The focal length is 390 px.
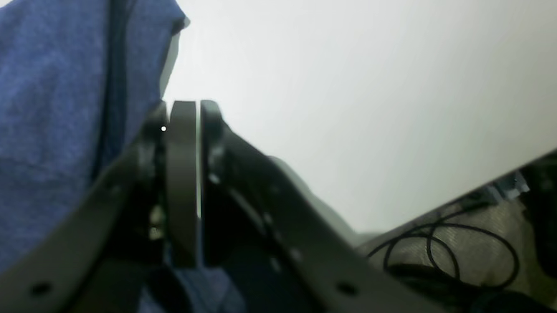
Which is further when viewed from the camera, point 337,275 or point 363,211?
point 363,211

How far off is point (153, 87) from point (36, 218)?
7.7cm

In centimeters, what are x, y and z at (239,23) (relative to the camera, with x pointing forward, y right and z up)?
(18.3, -1.9, 6.3)

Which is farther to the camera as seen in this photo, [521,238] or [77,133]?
[521,238]

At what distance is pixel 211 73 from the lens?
18.3 cm

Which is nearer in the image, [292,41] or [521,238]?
[292,41]

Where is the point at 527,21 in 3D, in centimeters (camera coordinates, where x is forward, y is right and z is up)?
(18.7, 10.6, 5.9)

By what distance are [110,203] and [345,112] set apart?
13.1 centimetres

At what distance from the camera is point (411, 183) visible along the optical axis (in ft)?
0.612

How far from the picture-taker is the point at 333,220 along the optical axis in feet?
0.607

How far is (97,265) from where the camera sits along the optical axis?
6.0 centimetres

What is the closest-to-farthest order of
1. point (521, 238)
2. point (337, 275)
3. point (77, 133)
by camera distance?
point (337, 275)
point (77, 133)
point (521, 238)

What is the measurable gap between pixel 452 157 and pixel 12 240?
198mm

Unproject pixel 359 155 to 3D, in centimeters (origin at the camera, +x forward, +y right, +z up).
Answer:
(18.6, 3.5, 0.1)

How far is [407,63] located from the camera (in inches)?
7.33

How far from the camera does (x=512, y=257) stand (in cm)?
88.6

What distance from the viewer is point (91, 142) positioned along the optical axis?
0.502 feet

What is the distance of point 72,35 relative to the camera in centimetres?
16.1

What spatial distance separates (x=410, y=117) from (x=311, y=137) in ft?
0.145

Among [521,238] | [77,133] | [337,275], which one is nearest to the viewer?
[337,275]

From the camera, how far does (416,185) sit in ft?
0.612

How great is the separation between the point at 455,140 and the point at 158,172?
143 millimetres
